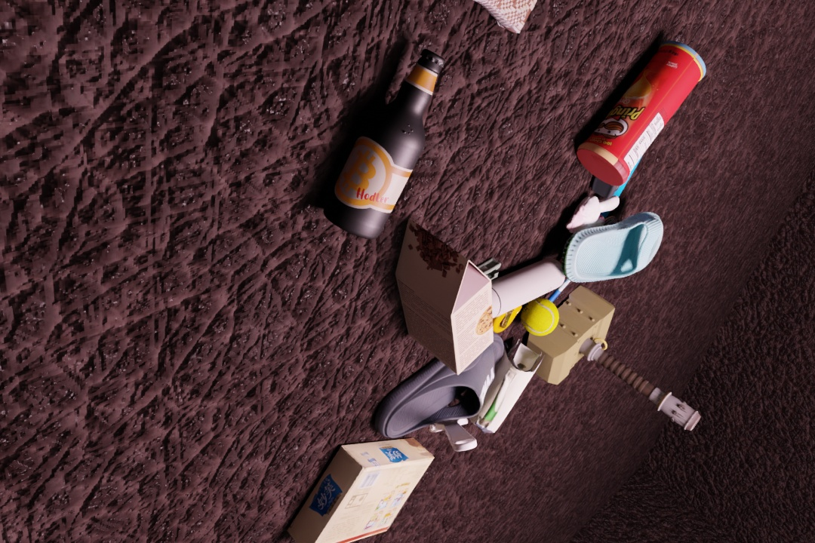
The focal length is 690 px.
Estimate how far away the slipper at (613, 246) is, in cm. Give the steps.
Opposite edges: (563, 264), (663, 236)
Actual size across the line of sight ≈ 17.7 cm
Size in the image = √((663 − 563)² + (264 − 236)²) = 104 px
Distance = focal length × actual size ÷ size in the image = 690 × 17.7 ÷ 104 = 117.4 cm
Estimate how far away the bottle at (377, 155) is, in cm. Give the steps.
Opposite edges: (434, 52), (345, 231)
Actual size across the line of sight ≈ 18.8 cm
Size in the image = √((434 − 345)² + (231 − 52)²) = 200 px
Distance = focal length × actual size ÷ size in the image = 690 × 18.8 ÷ 200 = 64.9 cm
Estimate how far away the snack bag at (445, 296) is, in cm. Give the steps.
Opposite edges: (409, 221), (460, 373)
Actual size across the line of sight ≈ 19.9 cm
Size in the image = √((460 − 409)² + (373 − 221)²) = 160 px
Distance = focal length × actual size ÷ size in the image = 690 × 19.9 ÷ 160 = 85.8 cm
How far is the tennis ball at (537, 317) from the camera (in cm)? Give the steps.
Opposite edges: (520, 316), (559, 316)
Actual size across the line of sight ≈ 6.8 cm
Size in the image = 559 − 520 = 39 px
Distance = focal length × actual size ÷ size in the image = 690 × 6.8 ÷ 39 = 120.3 cm
